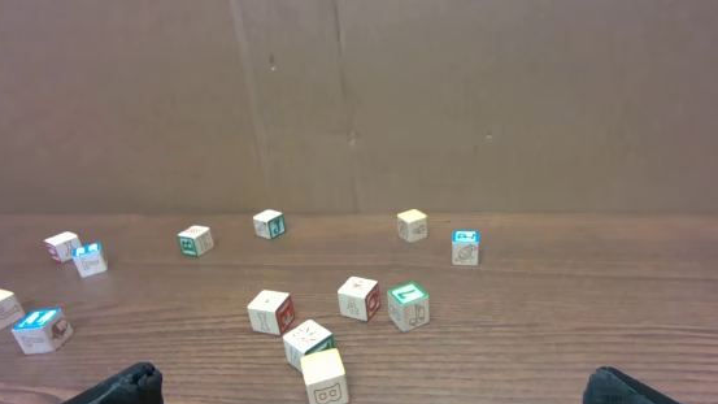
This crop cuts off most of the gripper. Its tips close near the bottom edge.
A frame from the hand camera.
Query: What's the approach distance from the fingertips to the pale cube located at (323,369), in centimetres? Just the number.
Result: 17.0
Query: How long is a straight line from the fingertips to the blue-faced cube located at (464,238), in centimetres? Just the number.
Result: 39.8
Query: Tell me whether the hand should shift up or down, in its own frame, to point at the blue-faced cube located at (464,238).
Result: down
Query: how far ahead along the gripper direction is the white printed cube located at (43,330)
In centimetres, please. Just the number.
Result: 24.3
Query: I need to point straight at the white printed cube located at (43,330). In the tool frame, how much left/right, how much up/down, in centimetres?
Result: left: 32.2; down: 17.5
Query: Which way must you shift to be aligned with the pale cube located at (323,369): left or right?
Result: left
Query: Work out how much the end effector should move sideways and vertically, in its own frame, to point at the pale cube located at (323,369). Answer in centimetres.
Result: left: 4.6; down: 15.2
